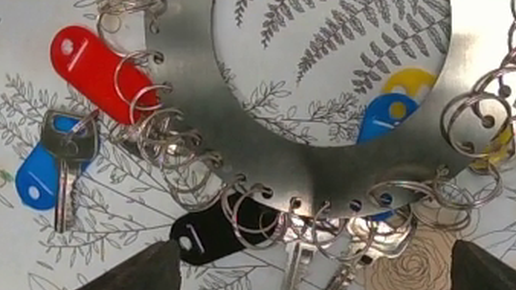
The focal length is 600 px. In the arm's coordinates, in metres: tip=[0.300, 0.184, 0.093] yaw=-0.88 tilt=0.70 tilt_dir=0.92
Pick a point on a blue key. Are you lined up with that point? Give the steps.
Blue key: pixel (37, 176)
Spot straight below the gripper: (353, 192)
Gap right in the picture ≈ -0.134 m
Gap up in the picture ≈ 0.001 m
Picture right, in the arm's axes = (cos(yaw), sin(yaw)) = (cos(-0.88), sin(-0.88)) = (0.637, -0.771)
Picture up, in the arm's axes = (-sin(yaw), cos(yaw)) = (0.771, 0.637)
Move = gap right × picture right + gap up × picture up = -0.134 × (0.637, -0.771) + 0.001 × (0.771, 0.637) = (-0.085, 0.104) m
Goal = tip + move = (0.300, 0.184) + (-0.085, 0.104) = (0.215, 0.288) m
Length of the move = √((-0.085)² + 0.104²) = 0.134 m
Lined up (within 0.02 m)? 0.134 ≥ 0.02, so no
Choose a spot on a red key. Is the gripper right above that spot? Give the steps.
Red key: pixel (109, 80)
Spot straight below the gripper: (353, 192)
Gap right in the picture ≈ -0.096 m
Gap up in the picture ≈ 0.041 m
Picture right, in the arm's axes = (cos(yaw), sin(yaw)) = (cos(-0.88), sin(-0.88)) = (0.637, -0.771)
Picture up, in the arm's axes = (-sin(yaw), cos(yaw)) = (0.771, 0.637)
Move = gap right × picture right + gap up × picture up = -0.096 × (0.637, -0.771) + 0.041 × (0.771, 0.637) = (-0.030, 0.100) m
Goal = tip + move = (0.300, 0.184) + (-0.030, 0.100) = (0.270, 0.284) m
Length of the move = √((-0.030)² + 0.100²) = 0.104 m
Lined up (within 0.02 m)? 0.104 ≥ 0.02, so no
